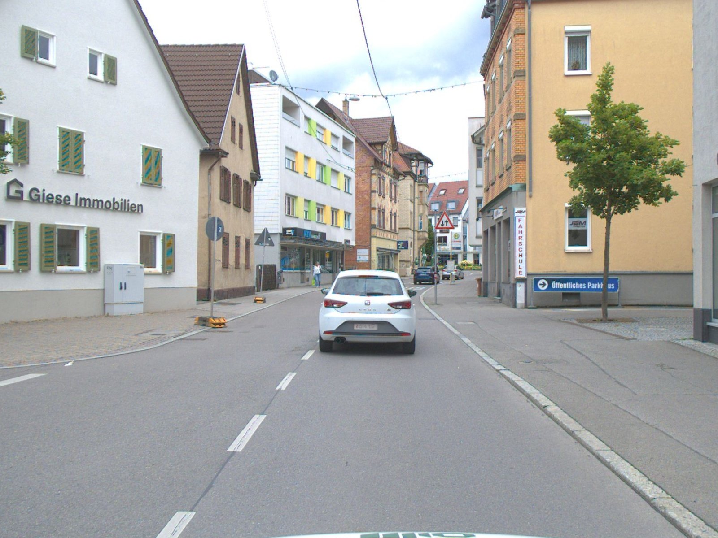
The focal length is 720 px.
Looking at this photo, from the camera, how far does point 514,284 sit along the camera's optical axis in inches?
1049

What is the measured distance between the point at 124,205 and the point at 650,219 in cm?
1805

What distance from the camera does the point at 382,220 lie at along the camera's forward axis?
74561 mm

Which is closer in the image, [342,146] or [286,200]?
[286,200]

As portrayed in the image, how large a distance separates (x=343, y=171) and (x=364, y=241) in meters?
11.9

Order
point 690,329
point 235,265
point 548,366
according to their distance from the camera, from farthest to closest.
point 235,265
point 690,329
point 548,366

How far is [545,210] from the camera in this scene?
87.3ft

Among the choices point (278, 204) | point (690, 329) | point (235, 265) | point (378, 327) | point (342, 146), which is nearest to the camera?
point (378, 327)

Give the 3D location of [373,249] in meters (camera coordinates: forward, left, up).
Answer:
(72.12, -1.41, 1.85)

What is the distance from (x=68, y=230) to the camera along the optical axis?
19.8 m

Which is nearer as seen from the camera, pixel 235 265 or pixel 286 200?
pixel 235 265

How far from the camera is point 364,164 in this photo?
72.3 metres

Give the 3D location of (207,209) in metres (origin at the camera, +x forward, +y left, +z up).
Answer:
(29.69, 6.19, 2.31)

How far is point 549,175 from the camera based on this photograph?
87.3 feet

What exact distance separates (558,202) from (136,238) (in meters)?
14.8

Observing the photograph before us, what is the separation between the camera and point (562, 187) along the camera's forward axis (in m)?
26.5

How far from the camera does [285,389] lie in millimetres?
9055

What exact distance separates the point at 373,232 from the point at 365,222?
128 cm

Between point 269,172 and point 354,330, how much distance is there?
3693 centimetres

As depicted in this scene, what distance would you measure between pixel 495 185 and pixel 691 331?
17488 mm

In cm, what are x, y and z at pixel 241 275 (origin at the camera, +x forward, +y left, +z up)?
(3443, 557, -28)

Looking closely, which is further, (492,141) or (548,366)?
(492,141)

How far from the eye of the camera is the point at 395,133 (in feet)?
256
